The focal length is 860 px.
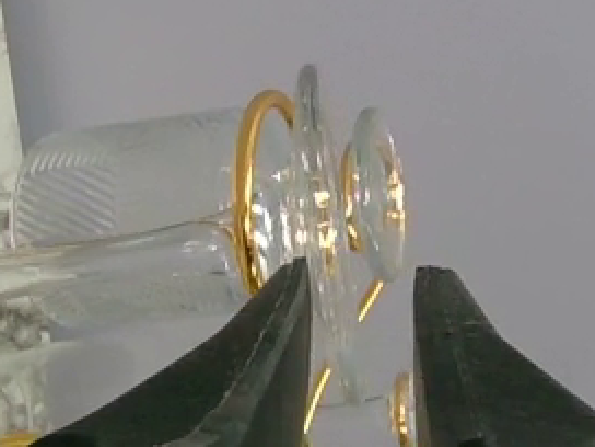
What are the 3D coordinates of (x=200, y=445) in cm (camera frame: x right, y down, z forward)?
(-0.8, 1.9, 7.5)

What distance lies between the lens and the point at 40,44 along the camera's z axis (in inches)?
27.68

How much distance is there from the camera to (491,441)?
2.85 inches

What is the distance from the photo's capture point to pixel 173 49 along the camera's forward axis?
68.2cm

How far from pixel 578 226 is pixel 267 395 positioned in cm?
56.5

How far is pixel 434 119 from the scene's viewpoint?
0.64 meters

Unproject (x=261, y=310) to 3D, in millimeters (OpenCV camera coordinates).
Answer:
(-5, 12, 118)

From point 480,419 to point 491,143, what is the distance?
1.857ft

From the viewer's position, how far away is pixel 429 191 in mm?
645

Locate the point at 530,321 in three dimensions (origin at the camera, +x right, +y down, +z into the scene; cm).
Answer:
(17.7, 7.4, 63.9)

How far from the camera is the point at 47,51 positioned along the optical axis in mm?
706

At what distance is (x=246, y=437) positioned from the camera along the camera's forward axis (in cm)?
8.1

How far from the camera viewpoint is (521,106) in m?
0.61

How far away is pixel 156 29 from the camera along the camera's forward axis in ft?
2.24

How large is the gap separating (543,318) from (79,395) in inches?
15.11
